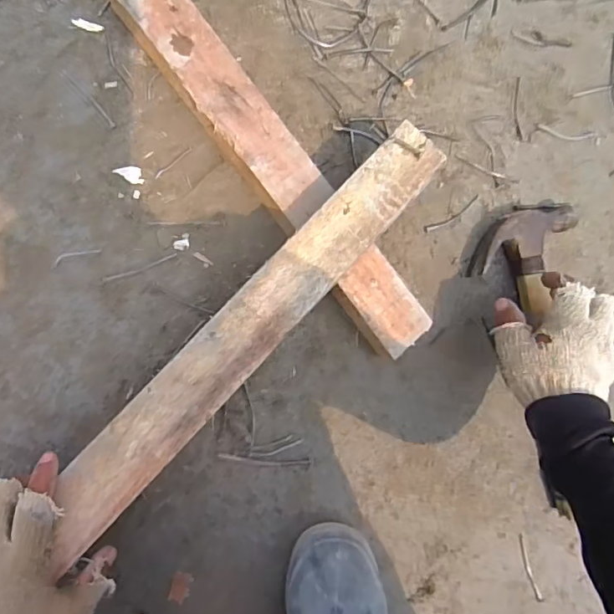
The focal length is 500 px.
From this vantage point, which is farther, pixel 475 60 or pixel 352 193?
pixel 475 60

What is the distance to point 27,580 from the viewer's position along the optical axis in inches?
12.51

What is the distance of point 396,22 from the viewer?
0.582m

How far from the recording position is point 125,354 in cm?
48.3

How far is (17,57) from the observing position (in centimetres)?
46.3

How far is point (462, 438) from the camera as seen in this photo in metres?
0.585

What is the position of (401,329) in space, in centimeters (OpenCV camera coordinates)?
(9.0, 2.3, 52.0)

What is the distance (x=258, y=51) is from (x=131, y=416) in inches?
15.57

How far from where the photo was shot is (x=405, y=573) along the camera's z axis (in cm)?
56.1

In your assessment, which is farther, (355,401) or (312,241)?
(355,401)

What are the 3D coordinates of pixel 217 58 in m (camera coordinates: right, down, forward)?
(-0.090, -0.242, 0.480)

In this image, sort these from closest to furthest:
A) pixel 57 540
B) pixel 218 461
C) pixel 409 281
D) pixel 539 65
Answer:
pixel 57 540 < pixel 218 461 < pixel 409 281 < pixel 539 65

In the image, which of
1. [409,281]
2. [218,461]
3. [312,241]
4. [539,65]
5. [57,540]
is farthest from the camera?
[539,65]

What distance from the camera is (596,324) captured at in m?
0.492

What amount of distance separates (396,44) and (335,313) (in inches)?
12.08

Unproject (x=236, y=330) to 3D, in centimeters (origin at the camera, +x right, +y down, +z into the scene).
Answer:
(-6.3, 2.1, 42.2)

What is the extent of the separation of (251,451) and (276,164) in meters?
0.291

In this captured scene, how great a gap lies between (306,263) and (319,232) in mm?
31

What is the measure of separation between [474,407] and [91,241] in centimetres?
45.2

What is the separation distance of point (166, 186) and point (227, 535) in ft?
1.199

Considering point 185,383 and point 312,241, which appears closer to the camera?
point 185,383

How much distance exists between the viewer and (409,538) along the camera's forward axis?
1.852 ft

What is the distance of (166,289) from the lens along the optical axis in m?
0.491
